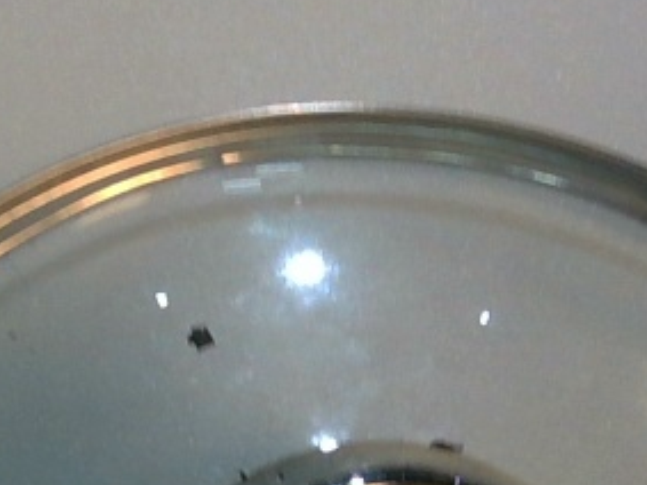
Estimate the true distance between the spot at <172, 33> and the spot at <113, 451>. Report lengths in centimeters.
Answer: 11.3
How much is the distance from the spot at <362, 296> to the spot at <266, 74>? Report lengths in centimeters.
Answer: 6.9
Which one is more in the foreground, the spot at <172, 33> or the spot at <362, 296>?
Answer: spot at <362, 296>
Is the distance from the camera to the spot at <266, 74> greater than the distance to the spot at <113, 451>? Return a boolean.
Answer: true
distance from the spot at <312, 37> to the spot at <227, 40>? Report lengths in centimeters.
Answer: 2.1
